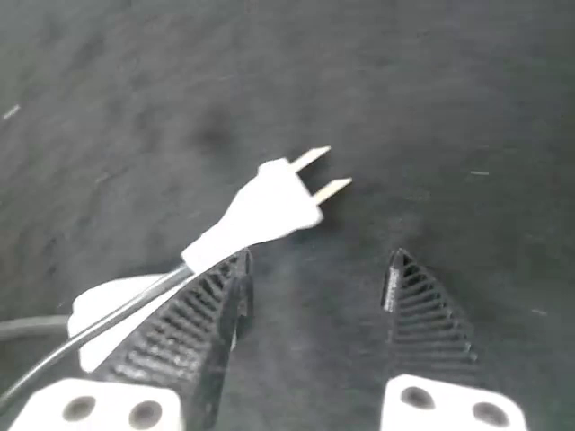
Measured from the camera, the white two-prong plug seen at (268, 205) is 13.3 centimeters away.
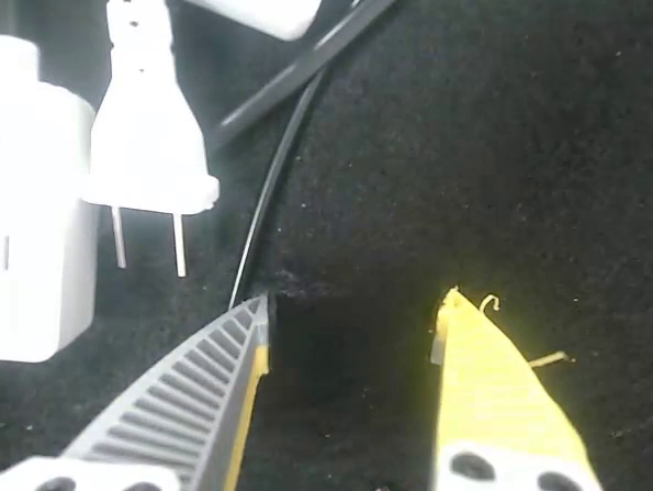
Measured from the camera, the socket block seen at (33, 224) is 8.8 centimeters away.
